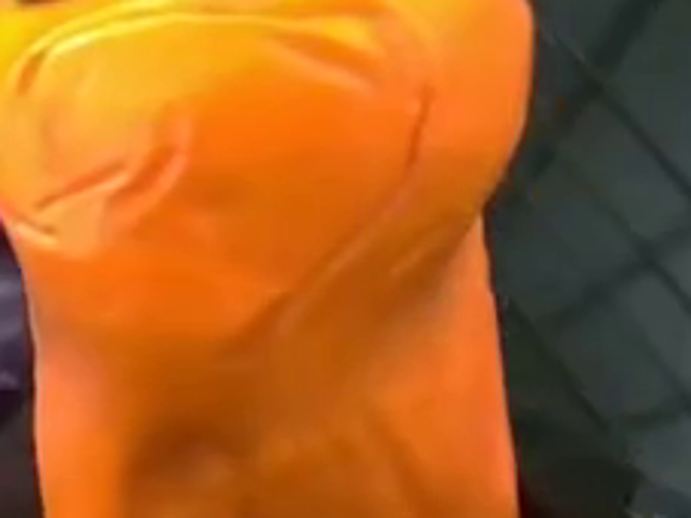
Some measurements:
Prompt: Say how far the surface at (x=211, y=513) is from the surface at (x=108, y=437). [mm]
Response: 9

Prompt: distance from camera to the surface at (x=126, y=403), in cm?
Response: 6.1

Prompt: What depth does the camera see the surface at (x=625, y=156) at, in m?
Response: 0.253

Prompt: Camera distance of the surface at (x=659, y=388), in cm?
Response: 24.5

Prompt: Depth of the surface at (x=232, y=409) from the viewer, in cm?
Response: 6.2

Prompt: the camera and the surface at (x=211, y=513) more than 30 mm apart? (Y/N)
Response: Y

